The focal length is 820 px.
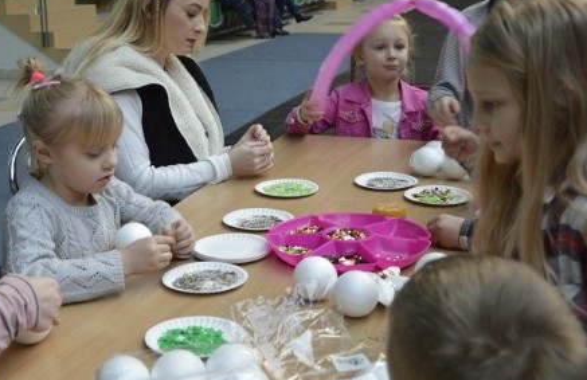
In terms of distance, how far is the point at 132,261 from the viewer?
1.75m

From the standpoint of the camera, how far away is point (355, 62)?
131 inches

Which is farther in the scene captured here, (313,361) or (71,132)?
(71,132)

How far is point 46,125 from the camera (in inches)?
73.7

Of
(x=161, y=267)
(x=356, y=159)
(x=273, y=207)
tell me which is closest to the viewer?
(x=161, y=267)

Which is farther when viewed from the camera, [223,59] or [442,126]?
[223,59]

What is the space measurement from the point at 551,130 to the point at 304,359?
550 mm

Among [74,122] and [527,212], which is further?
[74,122]

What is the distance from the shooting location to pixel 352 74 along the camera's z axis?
11.0 ft

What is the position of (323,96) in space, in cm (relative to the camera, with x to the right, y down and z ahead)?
(9, -30, 261)

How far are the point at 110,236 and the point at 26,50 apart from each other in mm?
6590

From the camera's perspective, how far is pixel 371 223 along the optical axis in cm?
209

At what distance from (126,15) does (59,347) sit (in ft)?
5.03

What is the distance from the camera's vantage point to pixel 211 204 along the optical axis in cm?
233

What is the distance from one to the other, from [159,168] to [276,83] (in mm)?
5375

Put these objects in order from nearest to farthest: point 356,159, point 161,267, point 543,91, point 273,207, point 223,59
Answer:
point 543,91 < point 161,267 < point 273,207 < point 356,159 < point 223,59

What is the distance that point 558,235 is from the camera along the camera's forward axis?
132 cm

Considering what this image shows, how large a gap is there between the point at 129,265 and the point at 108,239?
25 centimetres

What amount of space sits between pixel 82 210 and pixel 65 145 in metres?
0.16

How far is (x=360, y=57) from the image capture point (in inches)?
125

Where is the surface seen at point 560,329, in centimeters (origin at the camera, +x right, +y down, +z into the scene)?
(25, 13, 80)

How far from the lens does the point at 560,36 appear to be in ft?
4.41

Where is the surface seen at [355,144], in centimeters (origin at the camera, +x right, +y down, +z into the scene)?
(22, -17, 299)
